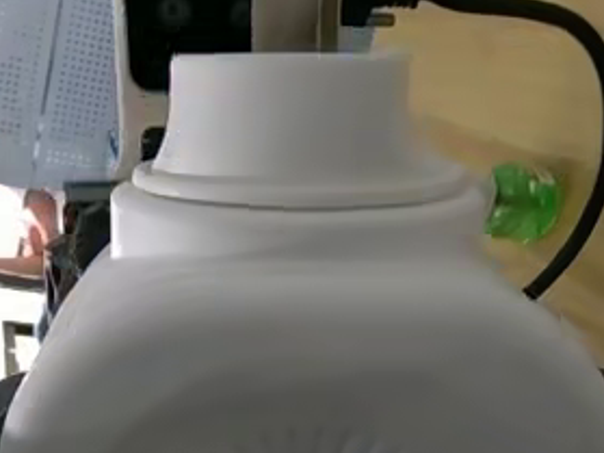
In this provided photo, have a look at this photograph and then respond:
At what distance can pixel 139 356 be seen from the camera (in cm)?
6.8

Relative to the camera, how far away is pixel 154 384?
0.223 feet

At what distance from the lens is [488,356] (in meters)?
0.070

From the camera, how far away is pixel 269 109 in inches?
2.90

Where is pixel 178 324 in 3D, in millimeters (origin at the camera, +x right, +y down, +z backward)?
(-10, 8, -68)

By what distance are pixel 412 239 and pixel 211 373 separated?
0.84 inches

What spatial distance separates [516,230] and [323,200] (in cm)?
44.7

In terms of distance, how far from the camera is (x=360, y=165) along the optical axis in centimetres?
7.6

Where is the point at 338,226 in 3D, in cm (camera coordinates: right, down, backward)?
(0.3, 0.0, -7.3)

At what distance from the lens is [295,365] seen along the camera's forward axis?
6.9cm

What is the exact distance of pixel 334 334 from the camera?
6.9cm

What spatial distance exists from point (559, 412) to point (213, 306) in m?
0.031

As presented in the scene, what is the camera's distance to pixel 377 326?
0.069 m

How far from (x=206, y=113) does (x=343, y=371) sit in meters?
0.026

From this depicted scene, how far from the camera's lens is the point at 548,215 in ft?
1.644

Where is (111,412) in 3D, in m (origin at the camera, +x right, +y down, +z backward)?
(-0.016, 0.016, -0.068)
